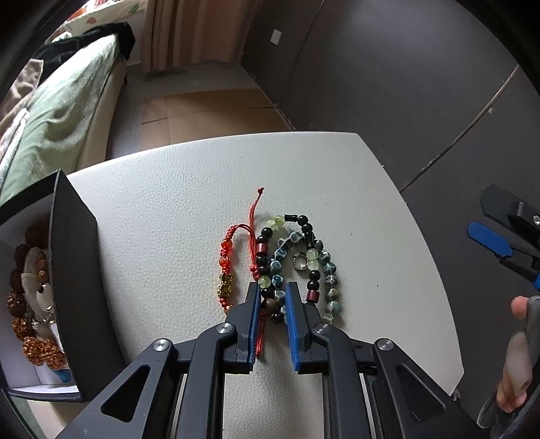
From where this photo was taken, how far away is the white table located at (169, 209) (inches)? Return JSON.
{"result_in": 5.3}

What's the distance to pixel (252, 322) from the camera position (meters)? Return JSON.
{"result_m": 0.082}

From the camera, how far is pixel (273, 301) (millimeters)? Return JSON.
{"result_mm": 119}

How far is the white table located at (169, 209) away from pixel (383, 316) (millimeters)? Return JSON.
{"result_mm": 187}

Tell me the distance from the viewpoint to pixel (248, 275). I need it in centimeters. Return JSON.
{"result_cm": 13.3}

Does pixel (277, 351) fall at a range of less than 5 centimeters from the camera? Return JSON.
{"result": false}

